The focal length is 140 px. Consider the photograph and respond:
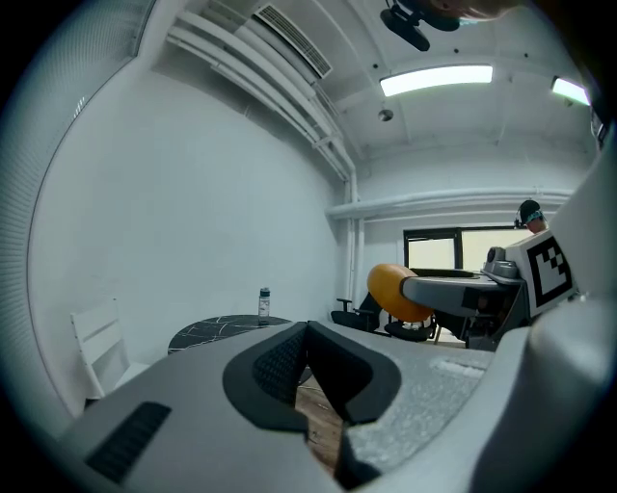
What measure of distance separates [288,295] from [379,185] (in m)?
2.25

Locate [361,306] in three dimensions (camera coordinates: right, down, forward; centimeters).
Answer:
(81.2, 91.2, 208.9)

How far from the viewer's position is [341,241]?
8.683ft

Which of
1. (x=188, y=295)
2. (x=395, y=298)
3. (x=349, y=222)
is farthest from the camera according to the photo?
(x=349, y=222)

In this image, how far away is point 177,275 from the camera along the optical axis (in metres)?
0.80

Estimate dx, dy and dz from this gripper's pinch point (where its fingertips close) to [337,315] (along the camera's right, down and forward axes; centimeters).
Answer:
(40.8, 90.3, 181.7)

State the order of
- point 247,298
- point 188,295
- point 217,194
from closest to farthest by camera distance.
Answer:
1. point 188,295
2. point 217,194
3. point 247,298

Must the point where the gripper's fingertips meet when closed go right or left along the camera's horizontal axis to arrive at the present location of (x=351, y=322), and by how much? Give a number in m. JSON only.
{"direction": "right", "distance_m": 0.547}

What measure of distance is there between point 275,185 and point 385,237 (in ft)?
6.13

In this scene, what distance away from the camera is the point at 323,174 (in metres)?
2.40

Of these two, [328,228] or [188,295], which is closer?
[188,295]

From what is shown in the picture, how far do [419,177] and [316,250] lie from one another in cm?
205.7

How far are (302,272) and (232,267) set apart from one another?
920mm

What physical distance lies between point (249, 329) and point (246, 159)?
1478 millimetres

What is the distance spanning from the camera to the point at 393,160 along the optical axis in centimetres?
212.6

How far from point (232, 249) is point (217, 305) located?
0.47 m

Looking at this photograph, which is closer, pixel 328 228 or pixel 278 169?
pixel 278 169

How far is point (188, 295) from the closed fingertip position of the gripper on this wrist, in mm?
1167

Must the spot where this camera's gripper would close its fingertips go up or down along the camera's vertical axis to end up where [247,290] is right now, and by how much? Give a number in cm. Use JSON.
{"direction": "down", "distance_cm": 33.3}

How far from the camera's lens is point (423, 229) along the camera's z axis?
2011 millimetres

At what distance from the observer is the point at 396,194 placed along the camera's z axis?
2.06 metres

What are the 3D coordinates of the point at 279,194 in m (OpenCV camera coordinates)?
(-0.335, -0.617, 1.587)

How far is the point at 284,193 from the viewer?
166.2cm

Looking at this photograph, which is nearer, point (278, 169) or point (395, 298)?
point (395, 298)

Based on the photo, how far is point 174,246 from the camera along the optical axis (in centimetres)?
79.4

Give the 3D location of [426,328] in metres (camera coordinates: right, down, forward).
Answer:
(1.377, 0.948, 1.292)

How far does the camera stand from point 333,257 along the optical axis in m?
2.54
